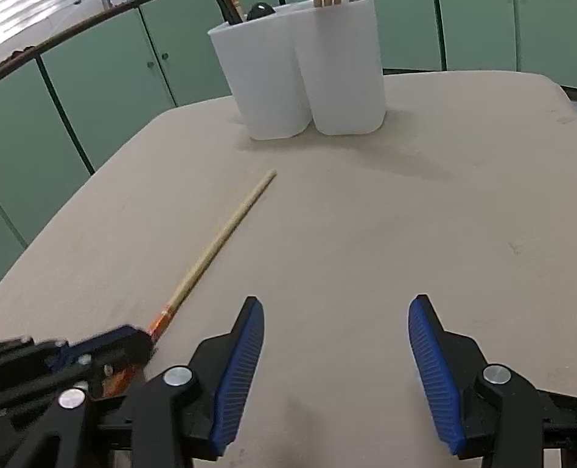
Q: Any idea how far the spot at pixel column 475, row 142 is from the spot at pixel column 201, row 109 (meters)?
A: 0.381 meters.
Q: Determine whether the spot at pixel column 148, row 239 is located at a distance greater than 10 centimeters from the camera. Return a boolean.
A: True
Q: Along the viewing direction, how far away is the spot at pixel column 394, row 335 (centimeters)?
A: 16.3 centimeters.
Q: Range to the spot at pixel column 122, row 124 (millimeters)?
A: 1437 millimeters.
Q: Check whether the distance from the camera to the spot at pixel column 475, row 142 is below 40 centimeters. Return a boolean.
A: True
